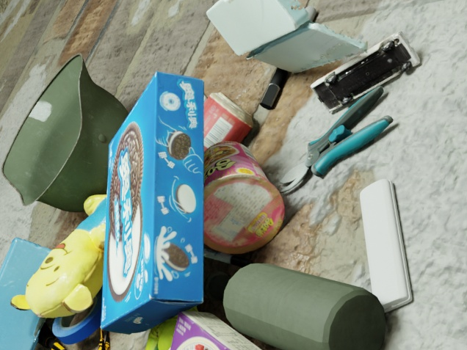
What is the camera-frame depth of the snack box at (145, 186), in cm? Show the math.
Edge pixels: (158, 71), (145, 330)
Physical span parallel to the image plane ≈ 28.1 cm
Span in the image = √((158 - 145)² + (330 - 71)²) = 259 px
Focal length ≈ 670 px
Distance = focal length × physical span / span in the image = 670 × 28.1 / 259 = 72.7 cm
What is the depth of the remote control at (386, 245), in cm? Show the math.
Edge pixels: (373, 182), (394, 309)
Physical span parallel to the image plane ≈ 11.3 cm
Span in the image = √((394 - 373)² + (309 - 182)²) = 129 px
Distance = focal length × physical span / span in the image = 670 × 11.3 / 129 = 58.7 cm
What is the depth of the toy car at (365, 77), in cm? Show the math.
Edge pixels: (318, 99), (410, 46)
Physical span parallel to the image plane ≈ 11.0 cm
Span in the image = √((410 - 318)² + (99 - 46)²) = 106 px
Distance = focal length × physical span / span in the image = 670 × 11.0 / 106 = 69.5 cm
